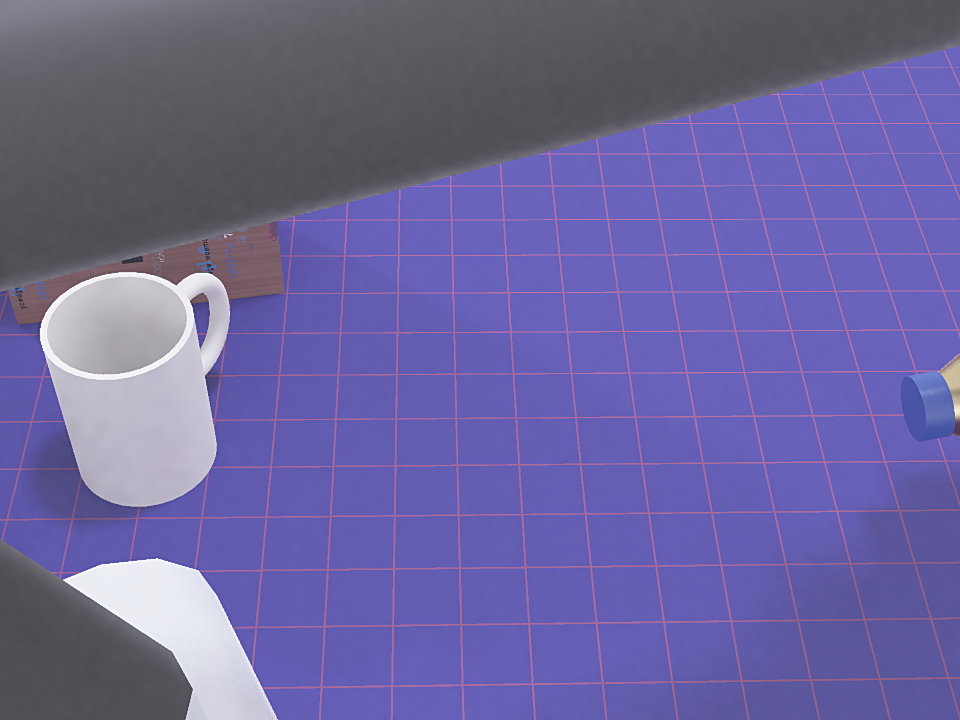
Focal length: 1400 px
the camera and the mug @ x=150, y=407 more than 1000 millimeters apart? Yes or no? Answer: No.
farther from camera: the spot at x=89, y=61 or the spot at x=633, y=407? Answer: The spot at x=633, y=407.
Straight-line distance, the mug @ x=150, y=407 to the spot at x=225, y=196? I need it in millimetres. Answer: 373 millimeters.
